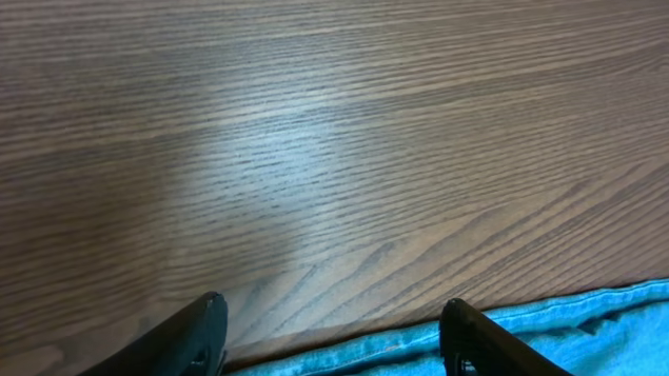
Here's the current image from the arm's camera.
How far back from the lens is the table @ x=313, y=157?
202 millimeters

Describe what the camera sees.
The view is mostly a wooden surface with visible grain and a soft patch of reflected light. A blue cloth with a stitched hem lies along the bottom right edge, and two dark gripper fingers reach in from the bottom.

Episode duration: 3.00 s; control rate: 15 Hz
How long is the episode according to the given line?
3.00 s

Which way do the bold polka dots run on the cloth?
The cloth has no polka dots; it is plain.

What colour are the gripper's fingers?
Black.

